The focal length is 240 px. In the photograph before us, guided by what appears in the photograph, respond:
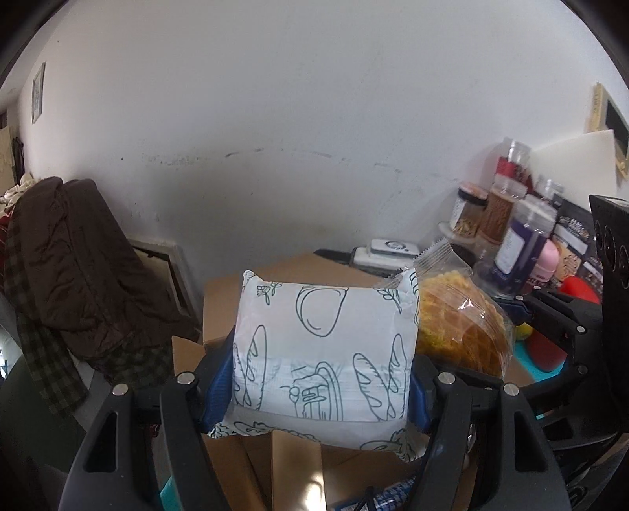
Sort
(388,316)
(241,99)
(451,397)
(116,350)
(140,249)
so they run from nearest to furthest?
(451,397) < (388,316) < (241,99) < (116,350) < (140,249)

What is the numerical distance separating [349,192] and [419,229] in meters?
0.159

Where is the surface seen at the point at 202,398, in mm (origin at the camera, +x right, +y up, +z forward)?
(-37, -44, 65)

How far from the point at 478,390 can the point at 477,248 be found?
0.355 meters

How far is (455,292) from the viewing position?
124 millimetres

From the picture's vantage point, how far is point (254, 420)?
8.1 centimetres

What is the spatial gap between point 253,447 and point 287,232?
433mm

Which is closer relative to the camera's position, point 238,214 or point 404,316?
point 404,316

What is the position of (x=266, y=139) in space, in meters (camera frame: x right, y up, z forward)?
(-0.092, 0.249, 0.422)

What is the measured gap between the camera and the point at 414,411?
69 millimetres

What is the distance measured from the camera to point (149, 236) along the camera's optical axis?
666 mm

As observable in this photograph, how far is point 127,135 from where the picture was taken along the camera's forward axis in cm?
46.5

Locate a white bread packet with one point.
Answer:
(324, 353)

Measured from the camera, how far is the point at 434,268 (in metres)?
0.144

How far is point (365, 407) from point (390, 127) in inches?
16.65

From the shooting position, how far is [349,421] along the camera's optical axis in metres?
0.071

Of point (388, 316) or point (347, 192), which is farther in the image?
point (347, 192)

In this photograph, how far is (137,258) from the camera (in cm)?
54.9
